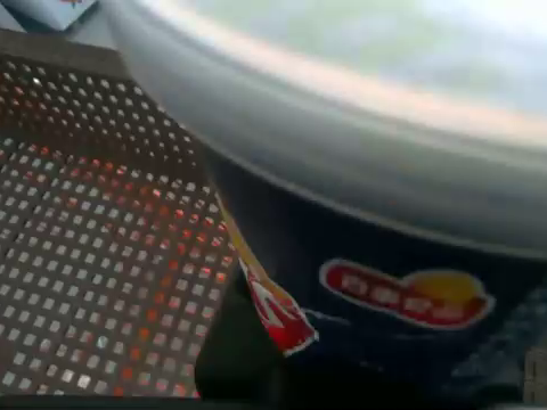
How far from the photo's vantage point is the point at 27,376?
223mm

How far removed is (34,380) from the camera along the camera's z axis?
22.1 centimetres

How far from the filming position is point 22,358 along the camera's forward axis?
0.23 m

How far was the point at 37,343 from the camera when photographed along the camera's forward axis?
0.755 ft

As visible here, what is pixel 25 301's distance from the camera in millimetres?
242

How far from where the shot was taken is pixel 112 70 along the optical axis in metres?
0.20

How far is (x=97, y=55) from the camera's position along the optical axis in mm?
209
